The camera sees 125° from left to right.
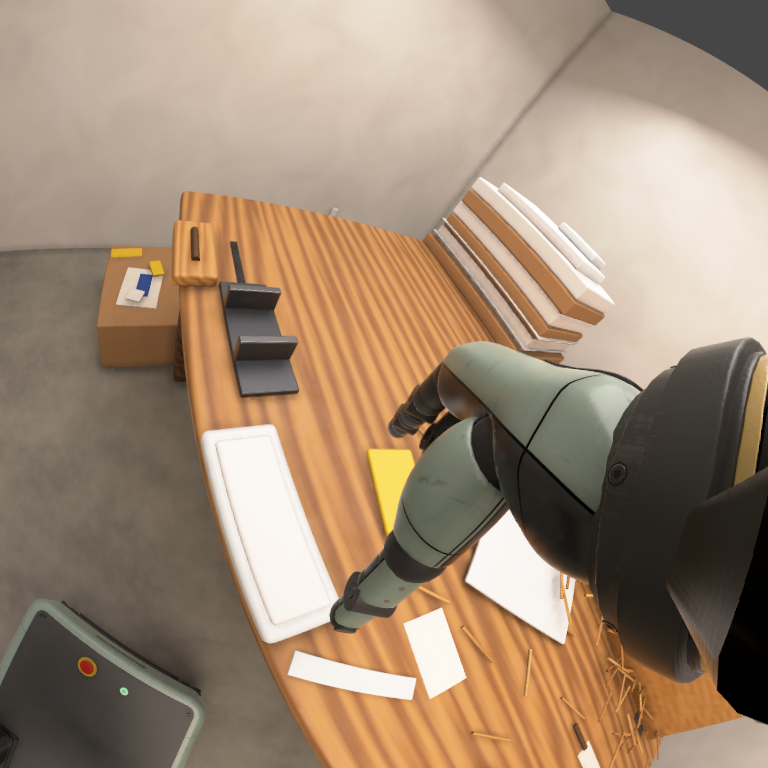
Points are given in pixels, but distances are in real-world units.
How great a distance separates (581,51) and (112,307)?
9.090ft

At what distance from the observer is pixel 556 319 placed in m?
0.93

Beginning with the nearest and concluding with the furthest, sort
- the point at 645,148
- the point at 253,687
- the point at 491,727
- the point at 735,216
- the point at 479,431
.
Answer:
1. the point at 479,431
2. the point at 491,727
3. the point at 253,687
4. the point at 735,216
5. the point at 645,148

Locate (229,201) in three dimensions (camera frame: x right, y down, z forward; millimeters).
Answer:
(-420, -496, 801)

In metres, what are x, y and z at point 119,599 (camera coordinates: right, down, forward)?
(-0.774, 0.631, 0.681)

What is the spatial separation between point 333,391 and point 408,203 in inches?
72.02

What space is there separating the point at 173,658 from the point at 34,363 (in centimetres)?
115.7

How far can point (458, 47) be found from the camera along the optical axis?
1148 millimetres

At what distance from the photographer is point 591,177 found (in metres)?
1.39

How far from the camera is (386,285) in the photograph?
92.9 cm

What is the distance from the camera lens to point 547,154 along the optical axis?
5.090 feet

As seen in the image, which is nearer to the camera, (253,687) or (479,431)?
(479,431)

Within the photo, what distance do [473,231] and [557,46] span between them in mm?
1600

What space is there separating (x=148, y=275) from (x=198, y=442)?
107.0 cm

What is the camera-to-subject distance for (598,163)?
1.34m

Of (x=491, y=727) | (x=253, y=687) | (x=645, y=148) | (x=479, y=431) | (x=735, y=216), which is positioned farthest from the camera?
(x=645, y=148)

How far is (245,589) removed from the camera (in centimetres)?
32.8

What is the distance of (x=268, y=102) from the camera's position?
114.9 cm

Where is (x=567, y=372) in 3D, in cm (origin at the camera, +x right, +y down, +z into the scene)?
(4.4, -0.3, 7.6)

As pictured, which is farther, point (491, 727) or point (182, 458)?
point (182, 458)

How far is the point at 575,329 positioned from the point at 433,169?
1389 mm

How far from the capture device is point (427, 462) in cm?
9.4
